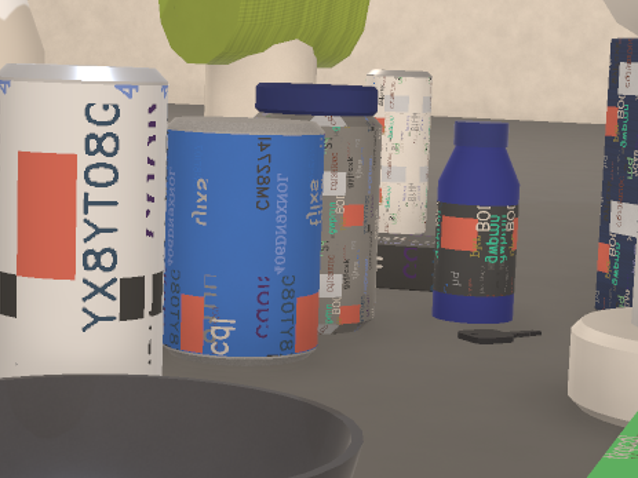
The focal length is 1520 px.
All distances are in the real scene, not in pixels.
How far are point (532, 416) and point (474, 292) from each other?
0.220 meters

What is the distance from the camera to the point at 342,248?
0.769 metres

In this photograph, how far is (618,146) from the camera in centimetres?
86.7

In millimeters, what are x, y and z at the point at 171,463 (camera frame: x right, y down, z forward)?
(-43, 65, 440)

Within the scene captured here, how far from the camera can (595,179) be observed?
1.982 metres

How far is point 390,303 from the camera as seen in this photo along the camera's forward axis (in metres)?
0.885

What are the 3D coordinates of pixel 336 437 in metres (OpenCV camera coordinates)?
(0.005, 0.053, 0.403)

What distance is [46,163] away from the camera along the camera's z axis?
0.445 metres

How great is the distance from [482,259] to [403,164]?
38.9 centimetres

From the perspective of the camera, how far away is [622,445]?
44.7 cm

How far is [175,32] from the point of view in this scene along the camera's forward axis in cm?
106.0

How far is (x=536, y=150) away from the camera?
8.697 feet

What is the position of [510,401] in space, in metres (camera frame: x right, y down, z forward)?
(0.080, 0.068, 0.635)

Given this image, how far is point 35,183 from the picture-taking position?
44.6 cm
